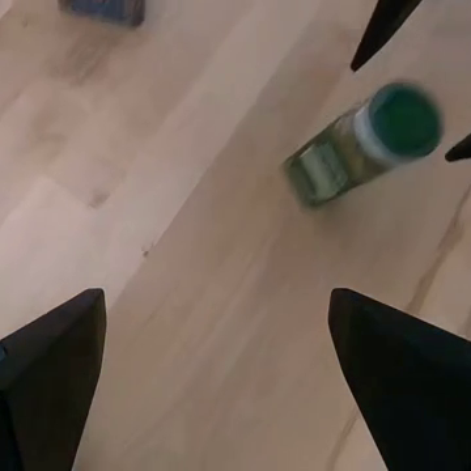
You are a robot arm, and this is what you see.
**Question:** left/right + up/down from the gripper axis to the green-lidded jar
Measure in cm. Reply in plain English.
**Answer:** 10.1 cm to the right and 3.2 cm up, then it's aligned.

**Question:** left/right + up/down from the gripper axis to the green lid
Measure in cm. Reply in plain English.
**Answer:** 11.1 cm to the right and 4.3 cm up, then it's aligned.

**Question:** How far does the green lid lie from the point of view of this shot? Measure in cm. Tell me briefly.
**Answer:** Roughly 22.5 cm.

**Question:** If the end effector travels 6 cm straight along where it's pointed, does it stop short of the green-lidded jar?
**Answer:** yes

